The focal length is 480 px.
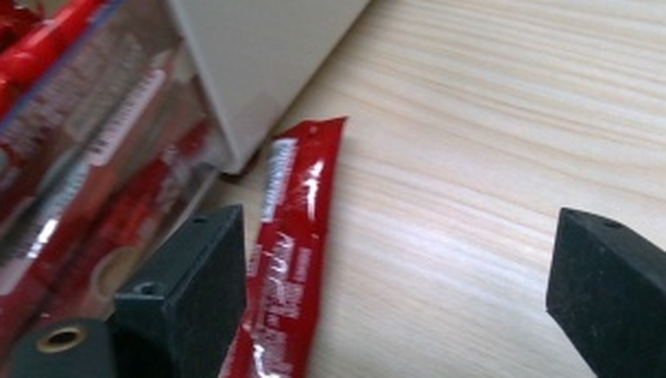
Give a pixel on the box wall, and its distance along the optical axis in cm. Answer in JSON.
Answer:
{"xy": [263, 29], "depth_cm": 12.7}

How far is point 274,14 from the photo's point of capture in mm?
129

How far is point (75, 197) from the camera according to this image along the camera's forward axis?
0.10 meters

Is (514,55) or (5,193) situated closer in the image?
(5,193)

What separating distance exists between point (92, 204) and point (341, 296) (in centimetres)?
6.9

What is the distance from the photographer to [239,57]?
12.1 cm

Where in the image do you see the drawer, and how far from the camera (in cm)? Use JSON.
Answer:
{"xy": [7, 147], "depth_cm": 8.3}

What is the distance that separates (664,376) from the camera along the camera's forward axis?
64mm

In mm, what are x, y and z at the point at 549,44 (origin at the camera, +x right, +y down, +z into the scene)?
(88, -59, 191)

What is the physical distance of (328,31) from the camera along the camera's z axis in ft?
0.53

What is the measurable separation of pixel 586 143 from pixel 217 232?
13.4cm

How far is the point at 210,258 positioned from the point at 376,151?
0.322ft

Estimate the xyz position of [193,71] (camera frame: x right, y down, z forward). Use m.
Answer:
(-0.032, -0.027, 0.111)

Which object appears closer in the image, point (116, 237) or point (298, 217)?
point (116, 237)

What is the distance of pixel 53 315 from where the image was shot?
10.1 centimetres

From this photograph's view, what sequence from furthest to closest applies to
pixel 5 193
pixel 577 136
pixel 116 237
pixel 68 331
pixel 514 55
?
pixel 514 55, pixel 577 136, pixel 116 237, pixel 5 193, pixel 68 331

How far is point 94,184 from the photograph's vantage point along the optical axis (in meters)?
0.10

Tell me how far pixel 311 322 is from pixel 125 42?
0.08 meters

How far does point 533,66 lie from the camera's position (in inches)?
7.23
